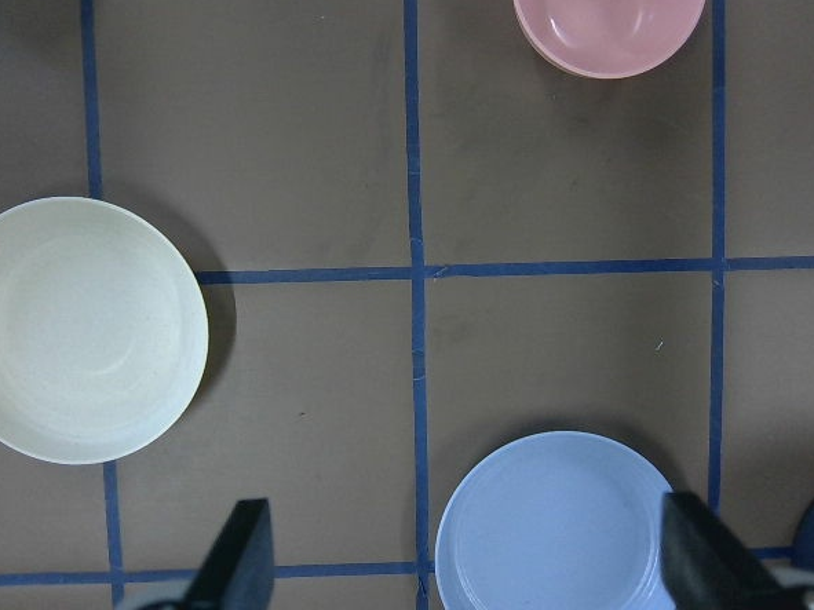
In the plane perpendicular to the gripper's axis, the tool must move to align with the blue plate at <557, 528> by 4.0 inches right and 7.0 inches down.
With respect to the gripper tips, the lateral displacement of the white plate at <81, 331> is 10.7 inches left.
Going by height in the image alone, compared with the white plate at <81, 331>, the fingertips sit lower.
